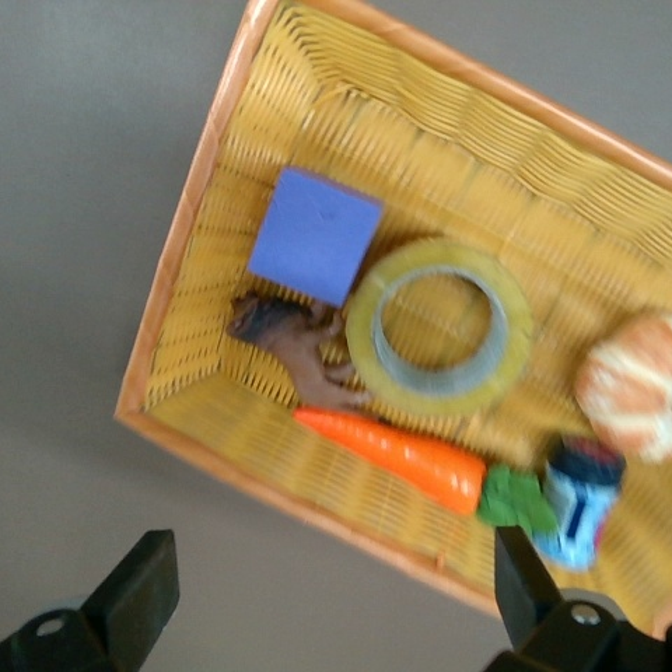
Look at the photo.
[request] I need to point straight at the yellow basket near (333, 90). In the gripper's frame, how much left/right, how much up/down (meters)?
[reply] left 0.011 m; up 0.189 m
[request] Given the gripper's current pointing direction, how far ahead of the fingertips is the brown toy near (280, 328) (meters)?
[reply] around 0.197 m
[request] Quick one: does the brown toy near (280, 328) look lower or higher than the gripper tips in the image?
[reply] higher
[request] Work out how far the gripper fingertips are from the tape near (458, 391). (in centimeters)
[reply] around 19.4 cm
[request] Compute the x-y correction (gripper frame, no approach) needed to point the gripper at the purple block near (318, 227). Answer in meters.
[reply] left 0.018 m; up 0.105 m
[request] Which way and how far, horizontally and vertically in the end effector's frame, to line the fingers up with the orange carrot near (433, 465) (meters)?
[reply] right 0.054 m; down 0.051 m
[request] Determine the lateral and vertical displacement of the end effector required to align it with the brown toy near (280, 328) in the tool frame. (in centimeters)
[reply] left 4.7 cm; up 4.4 cm
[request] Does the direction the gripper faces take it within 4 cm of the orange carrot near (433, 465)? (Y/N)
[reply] N
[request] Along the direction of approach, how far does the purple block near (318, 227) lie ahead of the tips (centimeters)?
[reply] around 15.1 cm
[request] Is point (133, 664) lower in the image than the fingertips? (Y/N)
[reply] Y
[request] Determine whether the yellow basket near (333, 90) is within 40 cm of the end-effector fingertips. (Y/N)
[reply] Y
